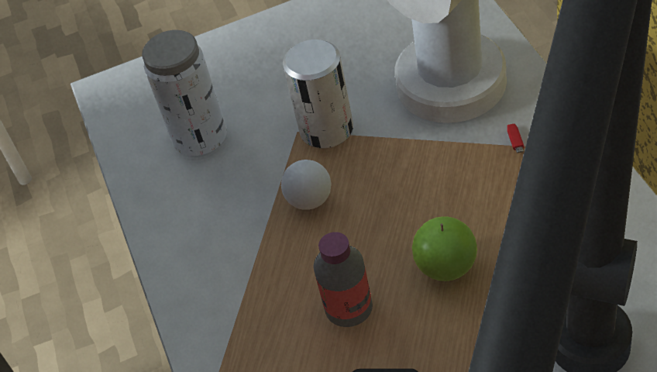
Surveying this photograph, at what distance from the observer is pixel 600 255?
3.094 feet

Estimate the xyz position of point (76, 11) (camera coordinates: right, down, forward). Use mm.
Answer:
(-613, -424, 2659)

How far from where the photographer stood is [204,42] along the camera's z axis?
1.472 meters

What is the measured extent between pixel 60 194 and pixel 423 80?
1.174m

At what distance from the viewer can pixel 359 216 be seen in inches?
48.64

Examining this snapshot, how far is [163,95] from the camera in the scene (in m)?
1.255

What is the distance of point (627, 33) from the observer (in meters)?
0.686

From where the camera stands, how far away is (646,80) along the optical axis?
1.529m

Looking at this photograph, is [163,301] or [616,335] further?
[163,301]

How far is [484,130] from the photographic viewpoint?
1292 mm

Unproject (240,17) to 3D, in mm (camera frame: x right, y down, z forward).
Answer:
(-205, -393, 2551)

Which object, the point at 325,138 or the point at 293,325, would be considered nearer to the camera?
the point at 293,325

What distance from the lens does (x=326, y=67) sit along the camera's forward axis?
122.4 cm

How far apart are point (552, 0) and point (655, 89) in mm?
957

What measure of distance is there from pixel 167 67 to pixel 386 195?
0.286 meters

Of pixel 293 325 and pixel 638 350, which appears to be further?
pixel 293 325

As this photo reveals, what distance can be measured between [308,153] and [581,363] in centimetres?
43.2
